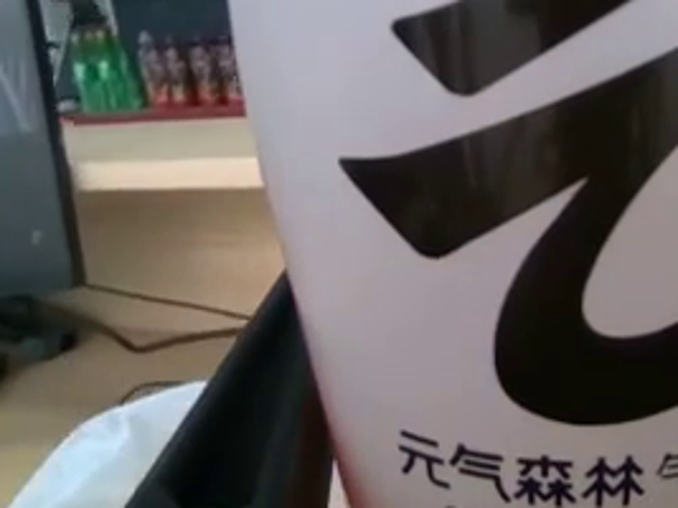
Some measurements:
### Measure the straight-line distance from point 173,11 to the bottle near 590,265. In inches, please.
Approximately 89.2 inches

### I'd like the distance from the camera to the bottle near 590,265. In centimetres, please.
Approximately 6.4 centimetres

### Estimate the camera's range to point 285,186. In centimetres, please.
Approximately 7.8 centimetres

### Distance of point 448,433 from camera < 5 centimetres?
No

